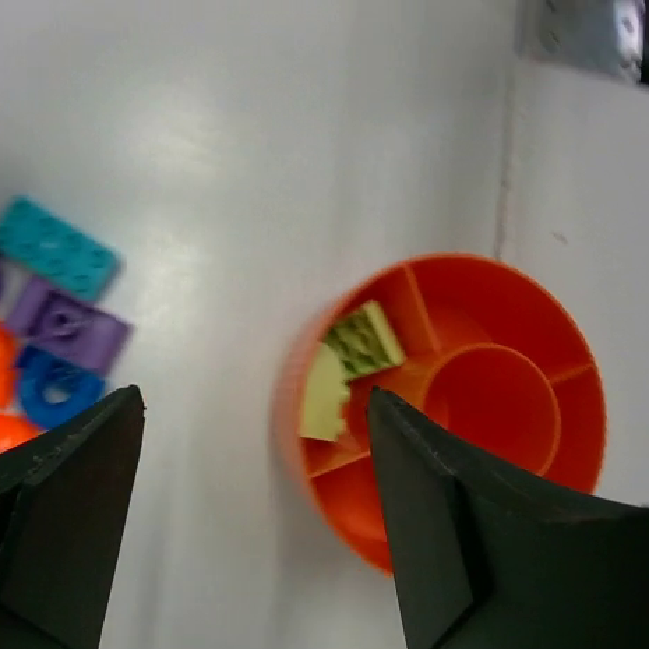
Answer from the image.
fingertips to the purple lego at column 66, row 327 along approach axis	108 mm
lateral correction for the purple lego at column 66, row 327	Left
